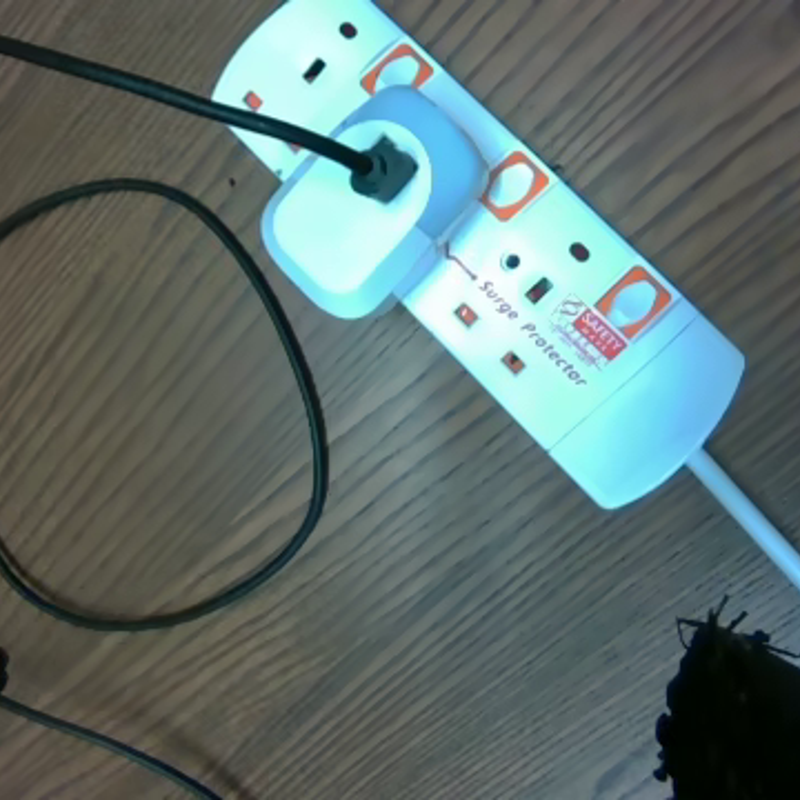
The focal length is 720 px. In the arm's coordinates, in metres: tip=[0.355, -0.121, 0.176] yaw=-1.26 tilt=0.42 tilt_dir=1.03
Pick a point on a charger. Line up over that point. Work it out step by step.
Charger: at (381, 165)
Where the gripper would land: (473, 433)
Error right in the picture ≈ -0.021 m
Error up in the picture ≈ 0.085 m
Picture right, in the arm's axes = (cos(yaw), sin(yaw)) = (cos(-1.26), sin(-1.26)) = (0.306, -0.952)
Picture up, in the arm's axes = (-sin(yaw), cos(yaw)) = (0.952, 0.306)
Move = error right * picture right + error up * picture up = -0.021 * (0.306, -0.952) + 0.085 * (0.952, 0.306) = (0.074, 0.046) m
Target = tip + move = (0.355, -0.121) + (0.074, 0.046) = (0.429, -0.075) m
Length of the move = sqrt(0.074^2 + 0.046^2) = 0.087 m
Lined up already (within 0.02 m)? 0.087 >= 0.02, so no
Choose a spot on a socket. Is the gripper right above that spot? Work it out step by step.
Socket: at (605, 365)
Where the gripper would land: (473, 433)
Error right in the picture ≈ 0.044 m
Error up in the picture ≈ 0.029 m
Picture right, in the arm's axes = (cos(yaw), sin(yaw)) = (cos(-1.26), sin(-1.26)) = (0.306, -0.952)
Picture up, in the arm's axes = (-sin(yaw), cos(yaw)) = (0.952, 0.306)
Move = error right * picture right + error up * picture up = 0.044 * (0.306, -0.952) + 0.029 * (0.952, 0.306) = (0.041, -0.033) m
Target = tip + move = (0.355, -0.121) + (0.041, -0.033) = (0.396, -0.154) m
Length of the move = sqrt(0.041^2 + (-0.033)^2) = 0.053 m
Lined up (within 0.02 m)? 0.053 >= 0.02, so no
